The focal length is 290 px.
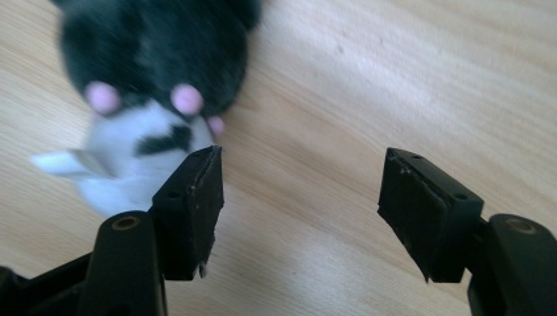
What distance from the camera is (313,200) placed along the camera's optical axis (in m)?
0.155

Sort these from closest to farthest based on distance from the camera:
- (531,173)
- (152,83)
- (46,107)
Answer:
(152,83) < (46,107) < (531,173)

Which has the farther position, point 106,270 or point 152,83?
point 152,83

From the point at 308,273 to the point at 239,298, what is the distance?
1.58 inches

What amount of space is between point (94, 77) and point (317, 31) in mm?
105

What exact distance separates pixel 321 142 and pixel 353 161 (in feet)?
0.067

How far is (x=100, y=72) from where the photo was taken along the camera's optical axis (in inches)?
3.88

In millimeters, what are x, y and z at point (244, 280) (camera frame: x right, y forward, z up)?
(-18, 156, -67)

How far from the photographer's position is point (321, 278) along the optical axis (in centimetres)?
15.9

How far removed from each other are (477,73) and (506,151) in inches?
1.86

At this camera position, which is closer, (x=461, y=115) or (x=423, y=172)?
(x=423, y=172)

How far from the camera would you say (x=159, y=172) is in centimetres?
10.1

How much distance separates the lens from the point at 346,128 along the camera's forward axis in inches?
6.05

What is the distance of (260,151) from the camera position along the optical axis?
0.151m

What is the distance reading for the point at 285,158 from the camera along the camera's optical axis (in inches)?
6.00

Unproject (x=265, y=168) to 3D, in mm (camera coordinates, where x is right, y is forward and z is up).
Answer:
(-7, 152, -6)

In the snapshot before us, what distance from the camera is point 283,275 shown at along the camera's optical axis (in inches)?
6.20

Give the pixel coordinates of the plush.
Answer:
[151, 83]
